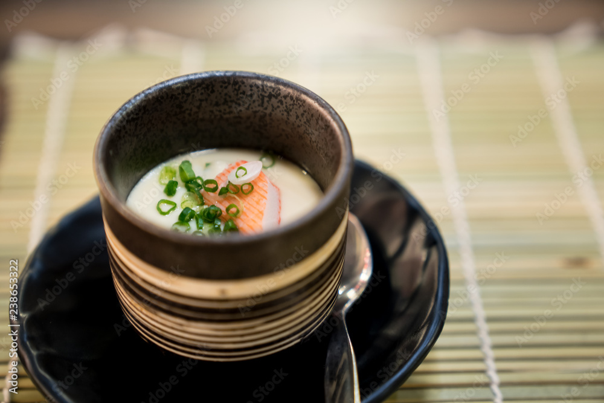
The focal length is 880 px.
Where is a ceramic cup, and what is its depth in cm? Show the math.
Pixel: (229, 267)
Edge pixels: (220, 71), (229, 359)
Size in pixels = √((229 - 220)² + (359 - 71)²) = 288 px
Actual size ≈ 8.1 cm
Distance from the camera = focal length × actual size / size in pixels = 880 × 8.1 / 288 = 24.8 cm
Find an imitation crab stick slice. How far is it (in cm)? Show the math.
Pixel: (249, 203)
Edge pixels: (215, 179), (280, 220)
Size in pixels = √((280 - 215)² + (220 - 179)²) = 77 px
Actual size ≈ 2.4 cm
Distance from the camera = focal length × actual size / size in pixels = 880 × 2.4 / 77 = 27.4 cm
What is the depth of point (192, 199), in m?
0.280
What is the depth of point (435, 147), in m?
0.382
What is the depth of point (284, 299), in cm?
24.4
